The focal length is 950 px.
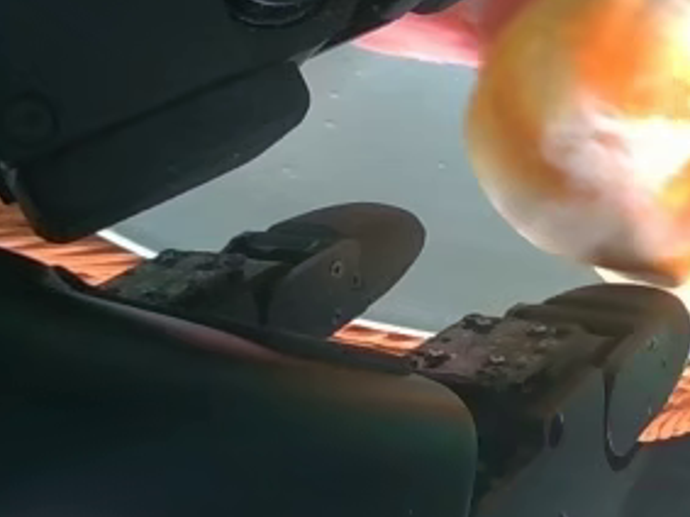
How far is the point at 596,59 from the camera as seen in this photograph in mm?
122

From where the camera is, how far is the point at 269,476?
0.07m

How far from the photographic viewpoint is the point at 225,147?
83mm

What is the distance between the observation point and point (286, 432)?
0.07 meters

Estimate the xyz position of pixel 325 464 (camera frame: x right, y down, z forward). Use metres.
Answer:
(-0.001, 0.014, 0.069)

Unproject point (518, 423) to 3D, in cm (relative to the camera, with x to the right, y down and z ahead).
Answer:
(1.7, 1.6, 9.3)

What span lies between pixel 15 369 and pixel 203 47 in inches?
1.25

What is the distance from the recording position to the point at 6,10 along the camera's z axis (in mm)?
72

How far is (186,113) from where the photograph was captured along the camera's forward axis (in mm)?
80

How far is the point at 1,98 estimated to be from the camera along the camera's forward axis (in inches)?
2.84

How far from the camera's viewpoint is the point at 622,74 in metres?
0.12

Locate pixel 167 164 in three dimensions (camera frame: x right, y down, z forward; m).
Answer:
(-0.014, -0.008, 0.081)

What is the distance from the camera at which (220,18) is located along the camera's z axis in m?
0.08
